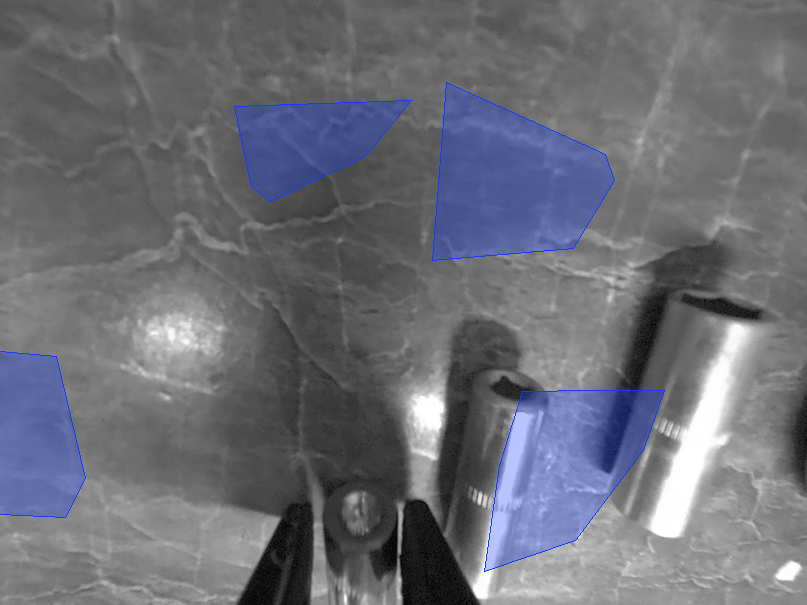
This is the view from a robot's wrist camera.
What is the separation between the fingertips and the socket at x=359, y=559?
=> about 1.0 cm
